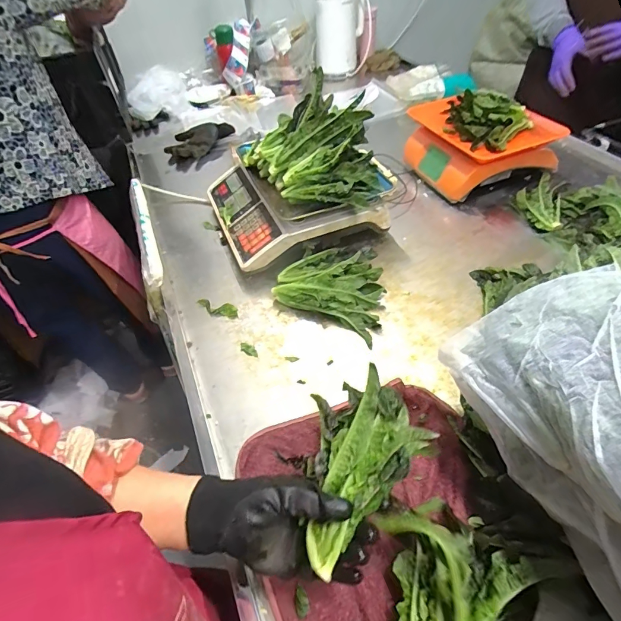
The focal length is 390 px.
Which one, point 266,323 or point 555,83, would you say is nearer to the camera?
point 266,323

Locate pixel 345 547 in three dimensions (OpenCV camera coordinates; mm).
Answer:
(31, 206, 339)

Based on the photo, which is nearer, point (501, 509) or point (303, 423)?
point (501, 509)

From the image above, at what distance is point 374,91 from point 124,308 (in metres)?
0.981

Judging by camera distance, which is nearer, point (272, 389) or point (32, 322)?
point (272, 389)

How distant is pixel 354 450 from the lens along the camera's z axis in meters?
0.356

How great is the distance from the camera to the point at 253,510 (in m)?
0.339

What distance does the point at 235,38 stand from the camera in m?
1.266

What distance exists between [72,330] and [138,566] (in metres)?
1.016

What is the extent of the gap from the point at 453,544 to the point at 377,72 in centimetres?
153.2

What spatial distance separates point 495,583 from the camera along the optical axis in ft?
1.202

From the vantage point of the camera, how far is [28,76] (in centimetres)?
72.6

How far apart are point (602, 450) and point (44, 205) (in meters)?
0.989

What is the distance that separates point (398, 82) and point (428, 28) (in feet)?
1.351

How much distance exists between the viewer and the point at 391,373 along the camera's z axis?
588mm

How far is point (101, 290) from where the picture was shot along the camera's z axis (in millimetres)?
994

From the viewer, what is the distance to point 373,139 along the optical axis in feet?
4.123

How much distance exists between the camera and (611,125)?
1.037m

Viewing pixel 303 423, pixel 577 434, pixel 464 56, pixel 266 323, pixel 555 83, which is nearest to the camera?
pixel 577 434

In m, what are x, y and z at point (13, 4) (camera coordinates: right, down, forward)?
(-0.496, -0.512, 0.651)

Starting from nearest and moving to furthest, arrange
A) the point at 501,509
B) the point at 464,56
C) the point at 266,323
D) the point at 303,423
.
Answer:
the point at 501,509
the point at 303,423
the point at 266,323
the point at 464,56

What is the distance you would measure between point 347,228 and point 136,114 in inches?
36.04

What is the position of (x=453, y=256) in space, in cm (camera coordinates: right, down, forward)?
(27.9, -10.4, 75.6)
